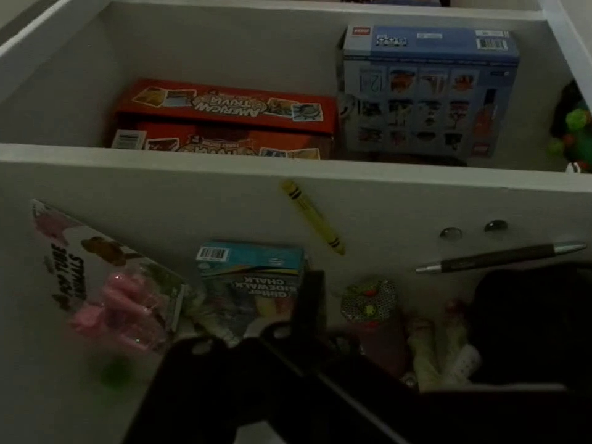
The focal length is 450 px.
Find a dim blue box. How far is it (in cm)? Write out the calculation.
Location: (429, 76)
Edge pixels: (342, 86), (509, 96)
Span in the image = √((509 - 342)² + (96 - 86)²) = 167 px
Actual span ≈ 18.9 cm
Depth = focal length · actual span / span in the image = 450 · 18.9 / 167 = 50.9 cm
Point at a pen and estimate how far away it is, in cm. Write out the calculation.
Location: (539, 251)
Edge pixels: (415, 271), (585, 244)
Span in the image = √((585 - 415)² + (271 - 244)²) = 172 px
Actual span ≈ 13.5 cm
Depth = focal length · actual span / span in the image = 450 · 13.5 / 172 = 35.3 cm
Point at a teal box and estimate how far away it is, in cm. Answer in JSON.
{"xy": [251, 272], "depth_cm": 36.8}
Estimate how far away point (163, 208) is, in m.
0.364
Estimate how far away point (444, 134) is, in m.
0.557
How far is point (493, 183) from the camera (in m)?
0.324
